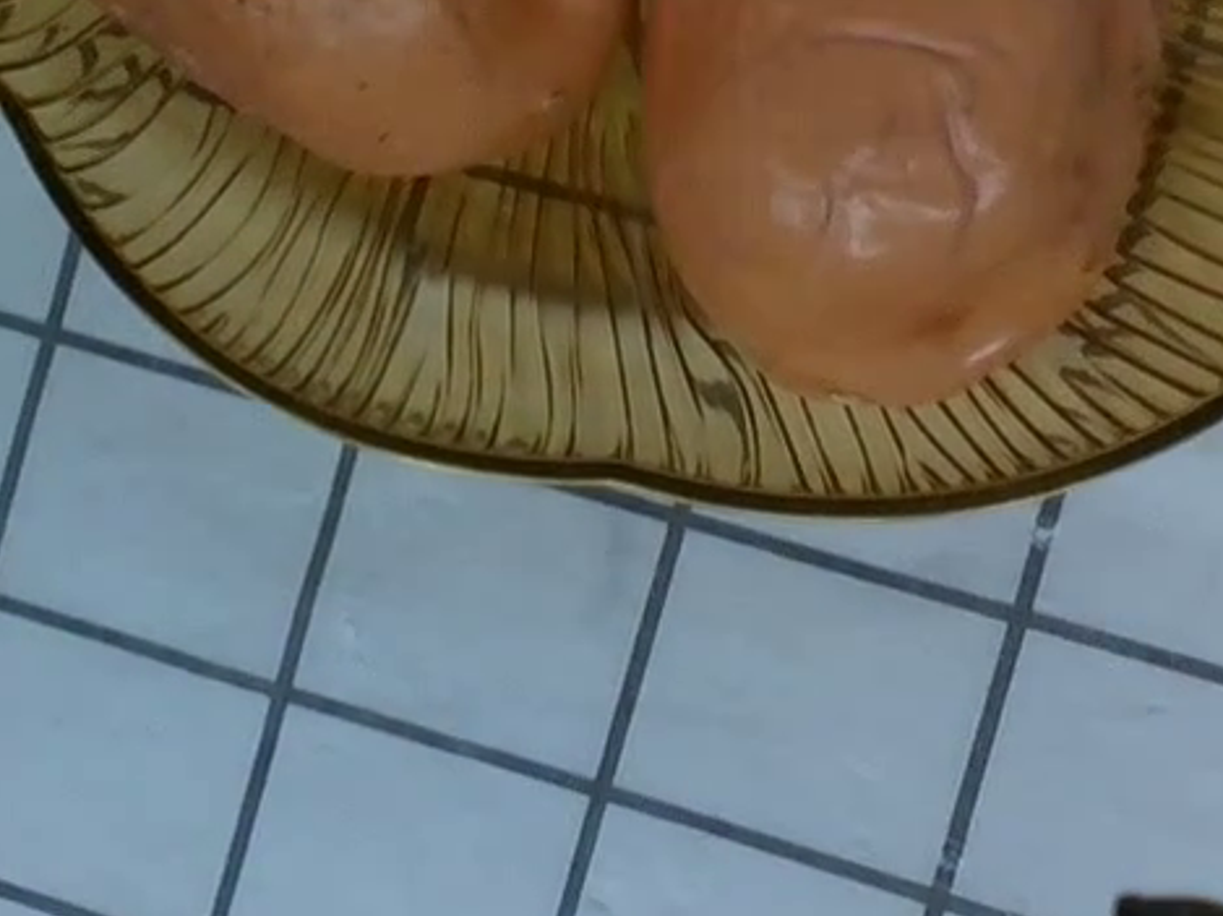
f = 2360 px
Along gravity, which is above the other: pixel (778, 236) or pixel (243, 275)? Pixel (778, 236) is higher.
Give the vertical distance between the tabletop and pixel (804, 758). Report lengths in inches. Its height is 0.0 inches.
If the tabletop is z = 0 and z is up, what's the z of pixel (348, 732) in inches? It's 0.0 inches up.
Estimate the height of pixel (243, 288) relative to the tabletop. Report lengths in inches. Its height is 1.1 inches.
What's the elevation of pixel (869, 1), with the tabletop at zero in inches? It's 2.6 inches up.
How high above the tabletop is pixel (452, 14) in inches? Its height is 2.2 inches.
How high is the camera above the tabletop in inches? The camera is at 13.2 inches.
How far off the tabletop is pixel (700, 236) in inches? Its height is 2.2 inches.
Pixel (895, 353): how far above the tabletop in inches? It's 1.9 inches up.
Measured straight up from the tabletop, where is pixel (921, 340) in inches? Its height is 1.9 inches.
